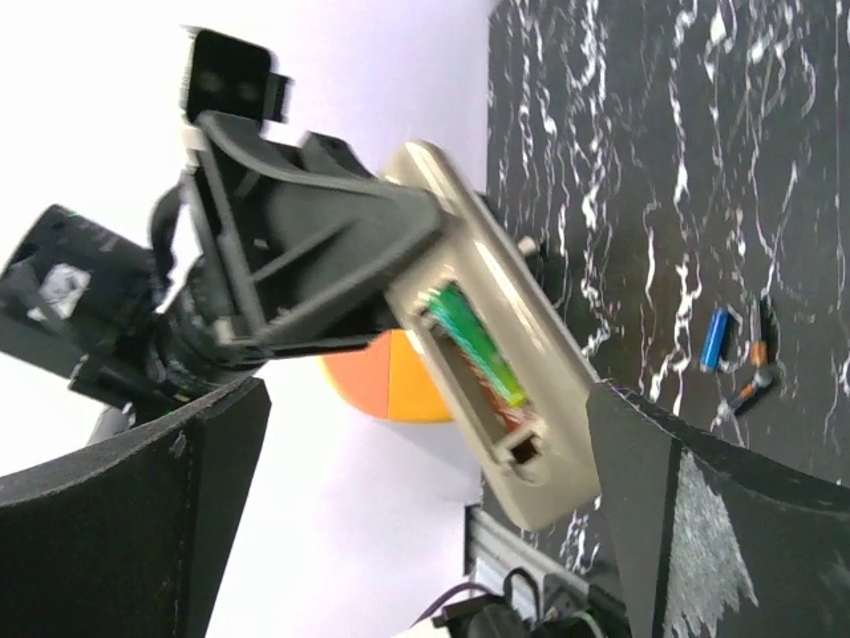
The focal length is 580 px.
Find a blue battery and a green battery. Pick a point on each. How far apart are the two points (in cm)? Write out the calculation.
Blue battery: pixel (716, 339), depth: about 39.7 cm
Green battery: pixel (477, 346), depth: about 17.5 cm
Gap in the image plane: about 17.4 cm
Depth gap = 39.7 - 17.5 = 22.2 cm
Straight-line distance = sqrt(gap in the image plane^2 + depth gap^2) = sqrt(17.4^2 + 22.2^2) = 28.2 cm
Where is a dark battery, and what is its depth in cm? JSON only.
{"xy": [749, 395], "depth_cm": 36.7}
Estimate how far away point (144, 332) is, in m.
0.279
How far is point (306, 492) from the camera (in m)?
0.731
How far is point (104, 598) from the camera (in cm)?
8.0
